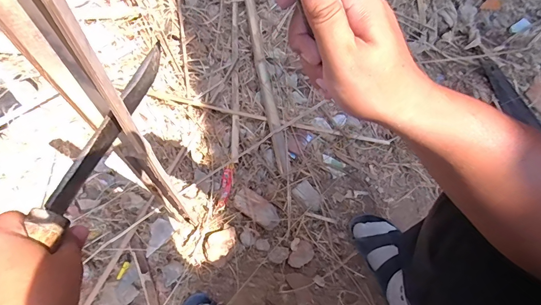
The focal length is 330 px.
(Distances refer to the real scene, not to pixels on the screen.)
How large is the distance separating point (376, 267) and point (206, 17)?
0.842 metres

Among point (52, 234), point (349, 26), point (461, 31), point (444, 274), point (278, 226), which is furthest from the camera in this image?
point (461, 31)

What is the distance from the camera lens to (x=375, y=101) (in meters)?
0.221

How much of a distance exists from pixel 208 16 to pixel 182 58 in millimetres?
182

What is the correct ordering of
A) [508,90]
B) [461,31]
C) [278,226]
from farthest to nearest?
[461,31]
[508,90]
[278,226]

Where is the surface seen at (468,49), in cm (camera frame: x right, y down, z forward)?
(64.4, -33.4, 107.5)

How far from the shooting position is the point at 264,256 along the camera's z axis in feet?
2.457

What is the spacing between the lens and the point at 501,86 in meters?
0.977

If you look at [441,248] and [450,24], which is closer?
[441,248]

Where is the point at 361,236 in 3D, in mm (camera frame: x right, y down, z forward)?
(203, 188, 746)

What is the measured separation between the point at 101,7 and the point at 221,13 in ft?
1.229

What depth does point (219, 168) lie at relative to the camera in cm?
81.6

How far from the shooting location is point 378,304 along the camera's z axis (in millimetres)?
726

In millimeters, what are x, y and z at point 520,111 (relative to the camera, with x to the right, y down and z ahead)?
(718, -119, 949)

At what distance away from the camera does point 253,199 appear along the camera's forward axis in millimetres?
742

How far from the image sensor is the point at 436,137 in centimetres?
23.4

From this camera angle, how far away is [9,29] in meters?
0.224

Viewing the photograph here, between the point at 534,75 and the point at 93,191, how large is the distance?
1.292 meters

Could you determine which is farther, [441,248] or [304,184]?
[304,184]

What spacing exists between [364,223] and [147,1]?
0.914 meters

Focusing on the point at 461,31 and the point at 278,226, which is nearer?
the point at 278,226

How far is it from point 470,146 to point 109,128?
0.313 m

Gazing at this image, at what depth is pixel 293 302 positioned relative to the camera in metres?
0.722
